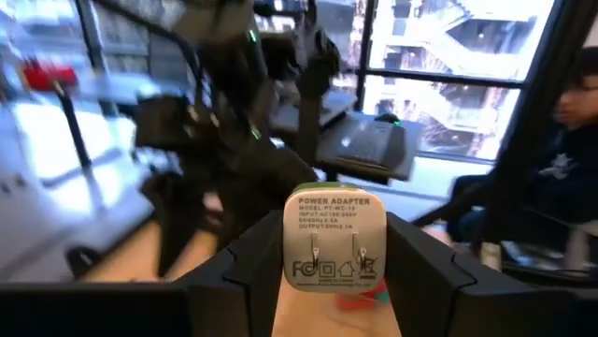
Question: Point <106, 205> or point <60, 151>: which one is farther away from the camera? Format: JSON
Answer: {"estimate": "point <60, 151>"}

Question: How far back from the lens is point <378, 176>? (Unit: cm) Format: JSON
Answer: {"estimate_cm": 91}

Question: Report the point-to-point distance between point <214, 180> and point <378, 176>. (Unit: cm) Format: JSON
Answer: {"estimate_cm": 73}

